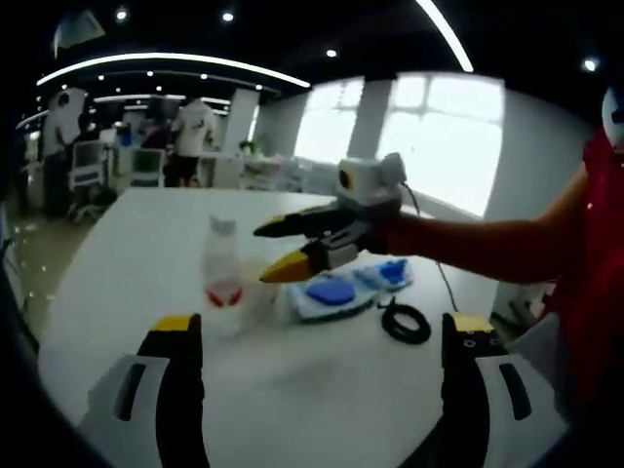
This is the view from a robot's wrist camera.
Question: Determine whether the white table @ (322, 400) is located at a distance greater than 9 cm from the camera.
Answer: Yes.

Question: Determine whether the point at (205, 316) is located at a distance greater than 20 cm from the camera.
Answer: Yes.

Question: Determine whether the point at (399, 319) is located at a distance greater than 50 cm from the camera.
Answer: No.

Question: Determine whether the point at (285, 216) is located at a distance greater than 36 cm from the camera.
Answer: No.

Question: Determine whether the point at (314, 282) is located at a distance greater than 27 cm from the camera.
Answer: Yes.

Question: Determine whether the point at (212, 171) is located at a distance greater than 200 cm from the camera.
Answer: Yes.

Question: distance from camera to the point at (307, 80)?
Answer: Approximately 390.0 cm.

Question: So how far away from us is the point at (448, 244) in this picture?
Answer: Approximately 21.5 cm.

